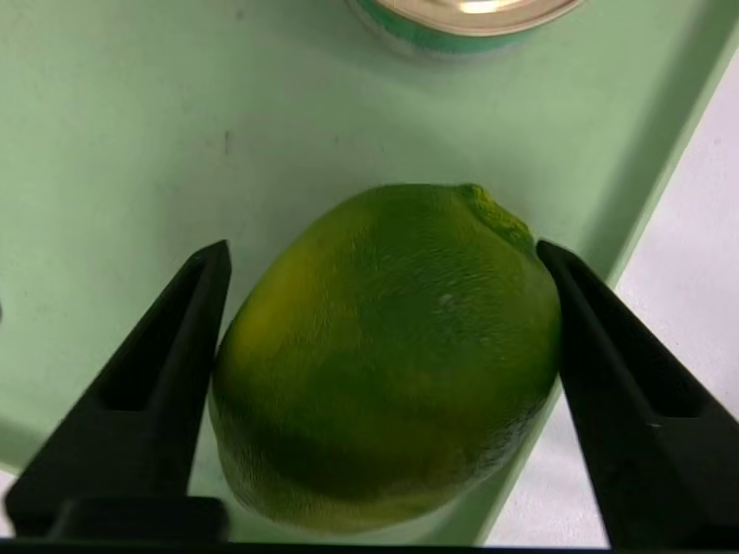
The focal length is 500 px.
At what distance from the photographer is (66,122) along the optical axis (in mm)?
134

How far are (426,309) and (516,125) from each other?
0.243 feet

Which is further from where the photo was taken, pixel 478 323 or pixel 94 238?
pixel 94 238

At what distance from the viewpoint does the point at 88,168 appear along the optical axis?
0.447 feet

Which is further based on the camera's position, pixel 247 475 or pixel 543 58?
pixel 543 58

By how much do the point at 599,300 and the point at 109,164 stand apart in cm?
12.9

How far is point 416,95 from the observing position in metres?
0.136

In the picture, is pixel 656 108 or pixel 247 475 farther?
pixel 656 108

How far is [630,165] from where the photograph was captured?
0.139 metres

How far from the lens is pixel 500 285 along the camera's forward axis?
93 millimetres

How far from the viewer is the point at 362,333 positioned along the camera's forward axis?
8.6 cm

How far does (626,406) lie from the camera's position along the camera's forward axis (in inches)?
3.39

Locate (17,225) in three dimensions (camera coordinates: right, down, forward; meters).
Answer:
(-0.102, -0.015, 0.138)

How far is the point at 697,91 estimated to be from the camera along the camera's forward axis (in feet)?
0.439

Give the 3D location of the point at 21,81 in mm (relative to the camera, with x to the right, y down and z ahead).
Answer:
(-97, -54, 132)

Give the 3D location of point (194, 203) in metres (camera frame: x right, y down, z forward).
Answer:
(-0.049, -0.021, 0.138)

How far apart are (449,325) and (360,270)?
0.018 metres

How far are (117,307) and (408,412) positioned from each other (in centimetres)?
10.0

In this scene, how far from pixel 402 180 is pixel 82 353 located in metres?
0.107

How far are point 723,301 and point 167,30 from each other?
171 mm

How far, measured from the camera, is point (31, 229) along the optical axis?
0.454 ft
